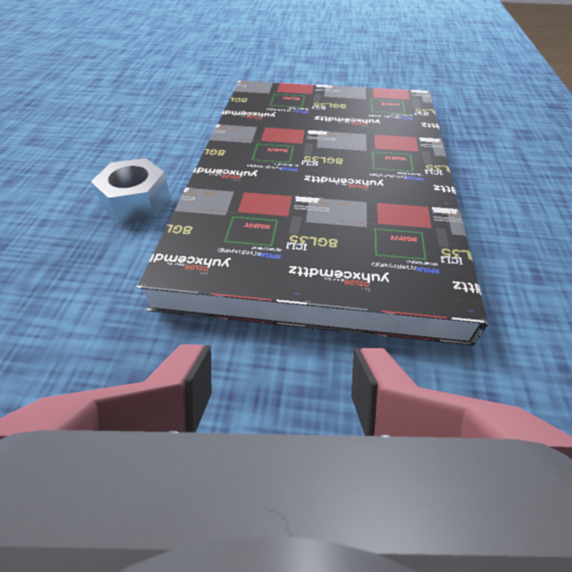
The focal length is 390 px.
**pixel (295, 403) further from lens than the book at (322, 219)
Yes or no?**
No

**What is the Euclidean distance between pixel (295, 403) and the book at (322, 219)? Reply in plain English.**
Measured in 3D, the distance from pixel (295, 403) to the book at (322, 219) is 4.1 inches.

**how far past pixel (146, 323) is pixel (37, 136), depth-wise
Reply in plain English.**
Along the optical axis, pixel (37, 136) is offset behind pixel (146, 323) by 4.8 inches.

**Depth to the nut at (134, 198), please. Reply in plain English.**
From where the picture was taken, the nut at (134, 198) is about 9.4 inches away.

